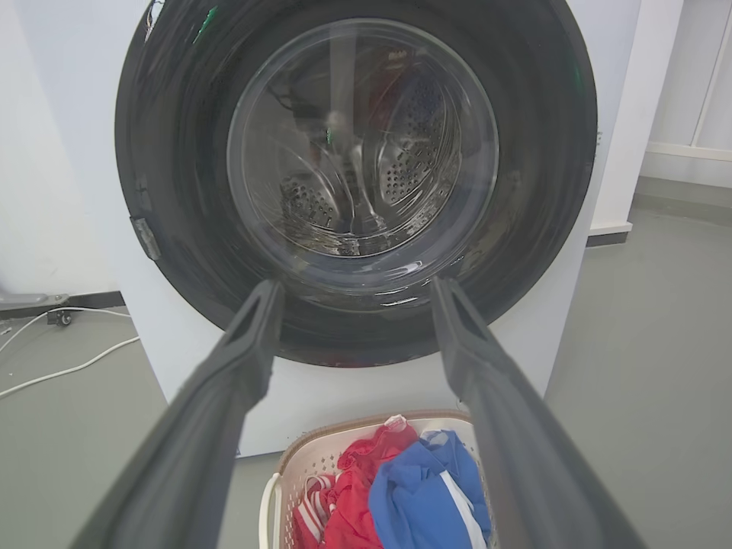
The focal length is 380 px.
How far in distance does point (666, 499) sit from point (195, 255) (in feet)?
2.478

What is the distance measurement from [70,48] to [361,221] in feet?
1.101

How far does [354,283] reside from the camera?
0.499 m

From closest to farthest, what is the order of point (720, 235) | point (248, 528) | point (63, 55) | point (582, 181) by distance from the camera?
point (63, 55), point (582, 181), point (248, 528), point (720, 235)

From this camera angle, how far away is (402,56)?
14.44 inches

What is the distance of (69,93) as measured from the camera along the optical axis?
1.124 ft

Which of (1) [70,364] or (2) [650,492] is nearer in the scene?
(2) [650,492]

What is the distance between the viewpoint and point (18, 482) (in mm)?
646

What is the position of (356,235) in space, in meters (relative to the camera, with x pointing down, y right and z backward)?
(-0.051, -0.013, -0.494)

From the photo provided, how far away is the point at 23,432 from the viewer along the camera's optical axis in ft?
2.432

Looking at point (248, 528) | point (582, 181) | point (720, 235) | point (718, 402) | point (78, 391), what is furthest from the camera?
point (720, 235)

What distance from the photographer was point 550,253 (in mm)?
447

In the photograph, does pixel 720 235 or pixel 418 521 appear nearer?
pixel 418 521

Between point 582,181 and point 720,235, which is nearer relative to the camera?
point 582,181

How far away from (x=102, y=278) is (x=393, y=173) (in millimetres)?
990

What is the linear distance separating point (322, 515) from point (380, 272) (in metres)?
0.339

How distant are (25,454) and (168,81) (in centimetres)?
78.2

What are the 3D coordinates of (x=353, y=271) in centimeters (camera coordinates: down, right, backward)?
(-0.4, -1.7, -51.1)

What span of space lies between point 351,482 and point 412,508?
0.084 meters

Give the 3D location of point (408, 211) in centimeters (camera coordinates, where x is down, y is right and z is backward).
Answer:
(-8.3, 5.5, -48.6)

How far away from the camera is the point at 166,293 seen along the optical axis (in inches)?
18.13

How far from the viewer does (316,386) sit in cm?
56.7

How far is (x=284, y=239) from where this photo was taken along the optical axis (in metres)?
0.470
